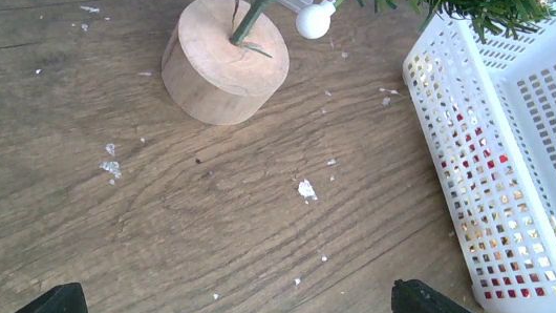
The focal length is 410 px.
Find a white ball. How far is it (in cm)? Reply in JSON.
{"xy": [312, 22], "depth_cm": 18.6}
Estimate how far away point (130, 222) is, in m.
0.283
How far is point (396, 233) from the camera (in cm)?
37.7
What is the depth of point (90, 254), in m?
0.265
